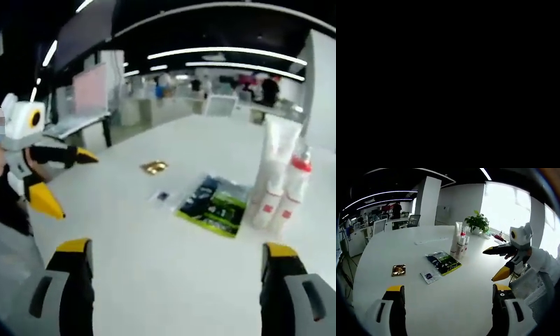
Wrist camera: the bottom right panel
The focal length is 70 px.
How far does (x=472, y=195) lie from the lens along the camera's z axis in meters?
2.092

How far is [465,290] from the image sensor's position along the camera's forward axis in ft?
0.750

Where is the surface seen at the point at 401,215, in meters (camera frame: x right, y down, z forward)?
(-2.834, -2.195, 3.348)

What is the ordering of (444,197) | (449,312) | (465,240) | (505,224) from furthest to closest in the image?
(444,197)
(505,224)
(465,240)
(449,312)

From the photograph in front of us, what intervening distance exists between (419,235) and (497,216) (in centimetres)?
243.1

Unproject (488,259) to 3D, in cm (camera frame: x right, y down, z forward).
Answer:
(25.7, 4.9, 44.1)

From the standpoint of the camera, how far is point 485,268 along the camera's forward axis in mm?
357

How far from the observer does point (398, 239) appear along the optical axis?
0.512m

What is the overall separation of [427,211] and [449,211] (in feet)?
3.369

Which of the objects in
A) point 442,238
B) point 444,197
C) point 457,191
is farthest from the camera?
point 444,197

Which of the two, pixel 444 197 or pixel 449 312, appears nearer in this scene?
pixel 449 312

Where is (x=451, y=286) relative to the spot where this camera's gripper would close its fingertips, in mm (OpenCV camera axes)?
(9, 68, 115)

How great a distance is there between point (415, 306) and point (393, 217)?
381.7 centimetres

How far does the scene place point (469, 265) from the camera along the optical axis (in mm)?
364

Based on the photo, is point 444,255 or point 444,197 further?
point 444,197

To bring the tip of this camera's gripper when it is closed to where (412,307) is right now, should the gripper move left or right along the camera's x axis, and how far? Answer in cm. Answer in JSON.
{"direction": "left", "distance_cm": 9.9}

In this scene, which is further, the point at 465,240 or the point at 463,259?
the point at 463,259

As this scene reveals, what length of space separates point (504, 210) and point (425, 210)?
2824 mm

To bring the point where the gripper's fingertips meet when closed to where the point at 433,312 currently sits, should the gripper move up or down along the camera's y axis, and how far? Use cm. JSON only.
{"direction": "down", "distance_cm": 11.3}

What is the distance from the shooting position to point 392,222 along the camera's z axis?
1.616 meters

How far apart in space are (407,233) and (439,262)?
0.552m

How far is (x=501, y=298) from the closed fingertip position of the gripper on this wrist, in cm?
9.2

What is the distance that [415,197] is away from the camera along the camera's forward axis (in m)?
4.480

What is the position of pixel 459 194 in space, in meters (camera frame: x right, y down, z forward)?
(0.414, -2.458, 2.447)

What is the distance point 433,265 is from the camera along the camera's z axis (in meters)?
0.320

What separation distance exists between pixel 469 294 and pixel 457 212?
3.131 meters

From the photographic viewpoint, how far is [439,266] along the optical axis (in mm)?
318
